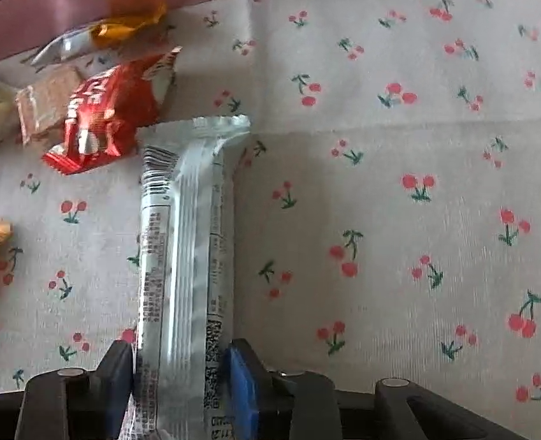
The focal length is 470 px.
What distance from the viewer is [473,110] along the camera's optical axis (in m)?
0.198

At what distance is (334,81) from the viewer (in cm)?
21.3

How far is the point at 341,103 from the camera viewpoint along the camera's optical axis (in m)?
0.208

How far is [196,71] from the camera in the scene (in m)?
0.227

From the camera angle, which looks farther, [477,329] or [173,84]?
[173,84]

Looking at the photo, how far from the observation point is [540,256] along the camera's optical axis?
170mm

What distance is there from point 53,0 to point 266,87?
0.129m

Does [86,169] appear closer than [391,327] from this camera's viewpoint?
No

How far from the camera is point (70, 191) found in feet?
0.688

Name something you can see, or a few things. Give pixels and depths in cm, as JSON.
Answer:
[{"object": "long silver snack bar", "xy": [184, 231], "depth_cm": 14.4}]

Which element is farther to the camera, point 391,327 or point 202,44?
point 202,44

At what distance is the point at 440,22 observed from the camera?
0.721 ft

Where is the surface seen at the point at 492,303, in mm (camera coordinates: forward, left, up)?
(167, -86, -30)

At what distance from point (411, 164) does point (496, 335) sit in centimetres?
7.6

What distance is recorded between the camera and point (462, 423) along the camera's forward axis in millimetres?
75

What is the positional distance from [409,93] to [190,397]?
0.160m

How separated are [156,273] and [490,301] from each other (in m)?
0.124

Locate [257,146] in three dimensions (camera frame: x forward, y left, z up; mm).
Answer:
(205, 5, 32)
